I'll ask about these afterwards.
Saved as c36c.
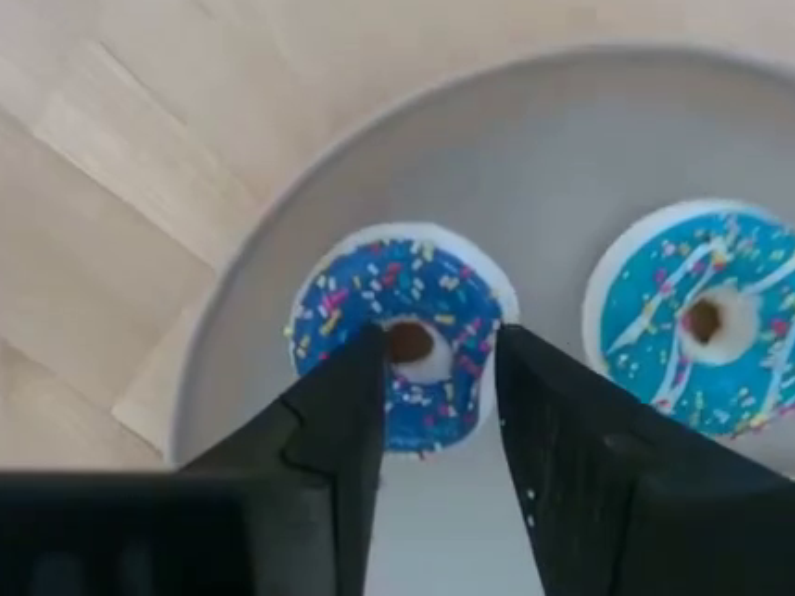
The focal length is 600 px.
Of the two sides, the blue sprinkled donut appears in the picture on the right.
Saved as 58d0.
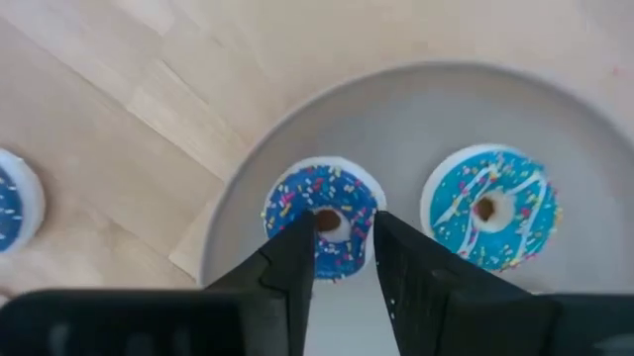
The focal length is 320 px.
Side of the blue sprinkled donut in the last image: right.
